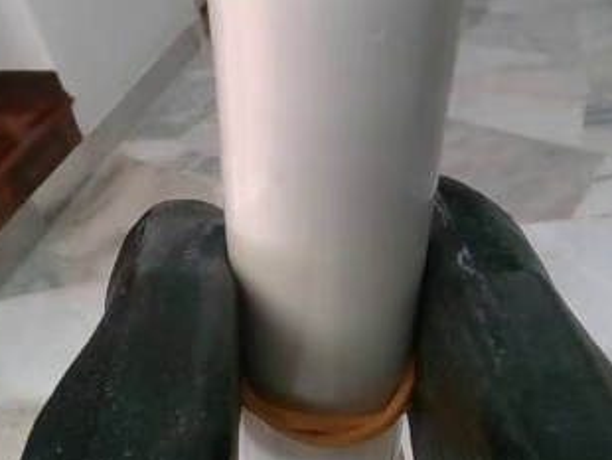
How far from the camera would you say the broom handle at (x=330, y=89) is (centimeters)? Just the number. 6.4
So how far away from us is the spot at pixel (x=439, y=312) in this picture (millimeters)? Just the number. 81
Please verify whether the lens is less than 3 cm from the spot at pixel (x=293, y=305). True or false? false
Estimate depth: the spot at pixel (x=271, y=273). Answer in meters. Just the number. 0.077
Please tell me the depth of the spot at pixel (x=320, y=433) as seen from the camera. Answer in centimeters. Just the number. 8.7
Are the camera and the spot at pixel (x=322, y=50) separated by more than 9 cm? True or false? false
